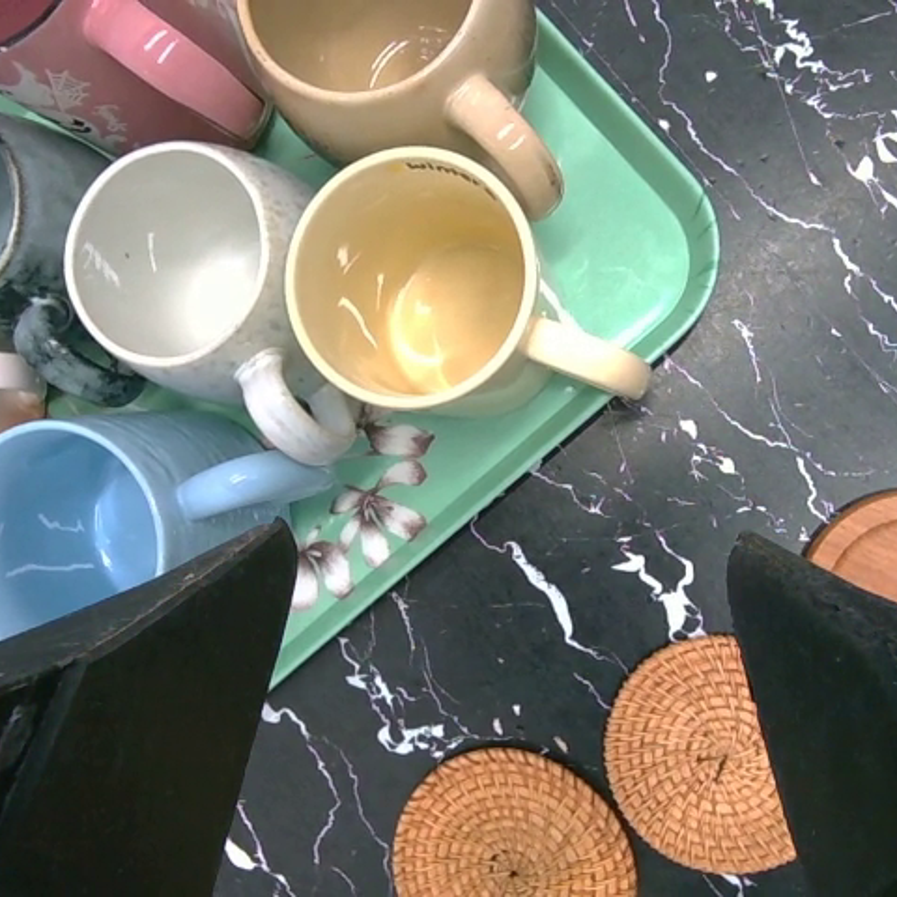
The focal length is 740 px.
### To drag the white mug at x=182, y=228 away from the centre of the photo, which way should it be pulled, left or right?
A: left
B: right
A

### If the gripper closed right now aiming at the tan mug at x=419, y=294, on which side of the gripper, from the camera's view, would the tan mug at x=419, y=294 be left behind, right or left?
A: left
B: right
A

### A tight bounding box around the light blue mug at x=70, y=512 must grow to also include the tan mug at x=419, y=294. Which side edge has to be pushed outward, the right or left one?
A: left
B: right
B

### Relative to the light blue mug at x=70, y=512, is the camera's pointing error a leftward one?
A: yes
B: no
B

